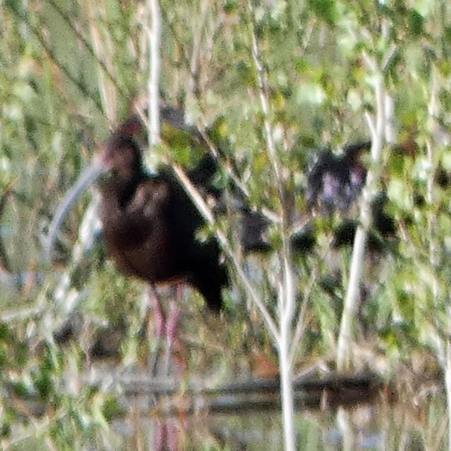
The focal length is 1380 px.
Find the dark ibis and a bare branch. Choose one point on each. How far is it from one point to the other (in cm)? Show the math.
Dark ibis: pixel (150, 214), depth ≈ 202.4 cm
Bare branch: pixel (363, 214), depth ≈ 172.6 cm
Gap in the image plane ≈ 28.2 cm
Depth gap = 202.4 − 172.6 = 29.8 cm
Distance = √(gap in the image plane² + depth gap²) = √(28.2² + 29.8²) = 41.0 cm
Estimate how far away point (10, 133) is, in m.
2.364
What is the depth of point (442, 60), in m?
1.600
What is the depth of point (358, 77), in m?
1.655
